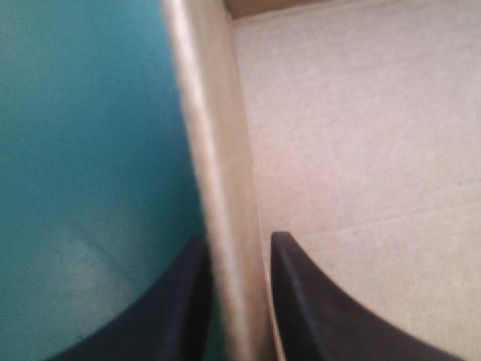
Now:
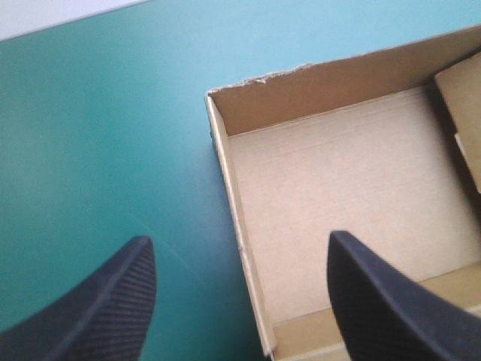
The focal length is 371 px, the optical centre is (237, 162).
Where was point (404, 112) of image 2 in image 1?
out of view
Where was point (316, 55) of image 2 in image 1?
out of view
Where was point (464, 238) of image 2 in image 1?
out of view
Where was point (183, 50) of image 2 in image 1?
out of view
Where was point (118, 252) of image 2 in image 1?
on the gripper
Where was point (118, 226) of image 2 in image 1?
[27, 215]
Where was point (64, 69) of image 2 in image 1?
out of view
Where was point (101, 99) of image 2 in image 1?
out of view
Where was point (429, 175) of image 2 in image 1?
out of view
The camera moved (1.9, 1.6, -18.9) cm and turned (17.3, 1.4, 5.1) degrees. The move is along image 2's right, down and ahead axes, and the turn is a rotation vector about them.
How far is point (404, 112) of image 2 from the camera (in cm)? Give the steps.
Same point in image 1: out of view, so can't triangulate
Depth by eye ≈ 34.7 cm
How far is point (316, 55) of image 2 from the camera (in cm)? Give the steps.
Same point in image 1: out of view, so can't triangulate
Depth by eye ≈ 36.2 cm
